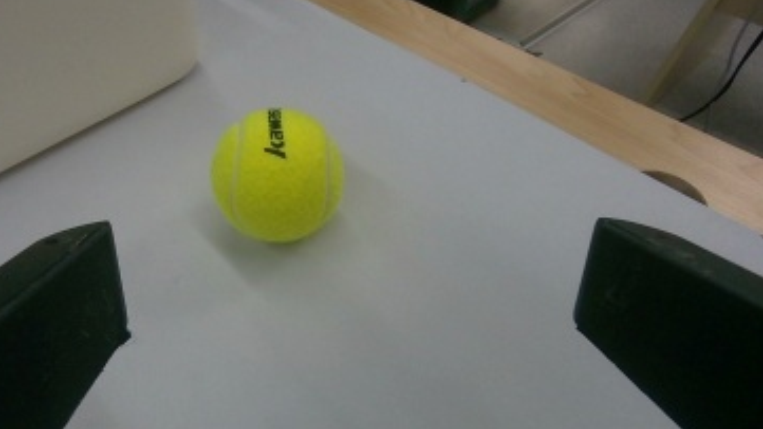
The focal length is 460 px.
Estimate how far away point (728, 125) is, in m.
1.32
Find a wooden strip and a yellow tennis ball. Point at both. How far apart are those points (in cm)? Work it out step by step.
Wooden strip: pixel (546, 96), depth ≈ 36.2 cm
Yellow tennis ball: pixel (277, 174), depth ≈ 20.4 cm
Offset in the image plane ≈ 21.7 cm
Depth offset = 36.2 - 20.4 = 15.8 cm
Total distance = √(offset in the image plane² + depth offset²) = √(21.7² + 15.8²) = 26.8 cm
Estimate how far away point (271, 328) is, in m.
0.22
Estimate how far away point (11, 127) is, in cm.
26.1
